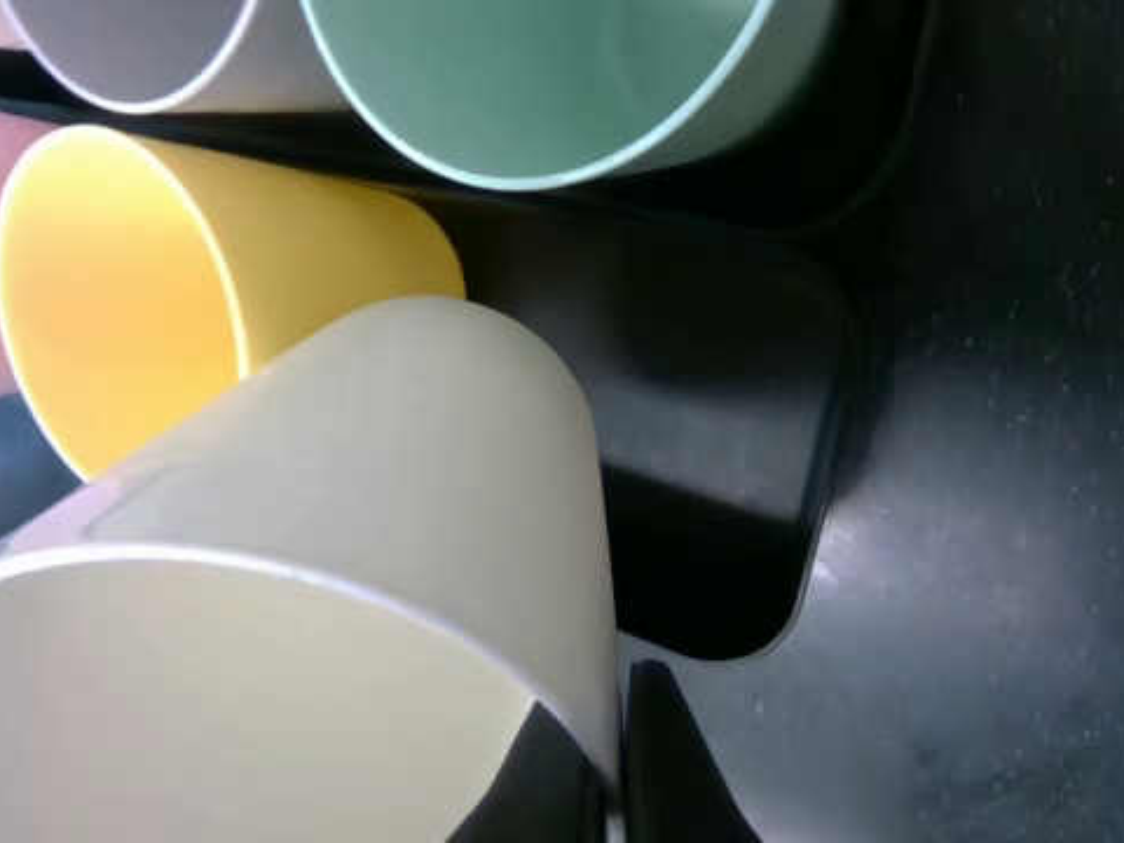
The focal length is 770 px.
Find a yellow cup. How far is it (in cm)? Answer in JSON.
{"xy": [144, 305], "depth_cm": 18.0}
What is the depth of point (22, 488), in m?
0.329
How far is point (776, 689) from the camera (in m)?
0.207
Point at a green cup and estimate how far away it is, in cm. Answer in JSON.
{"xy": [544, 69], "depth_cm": 16.2}
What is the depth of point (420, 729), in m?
0.109
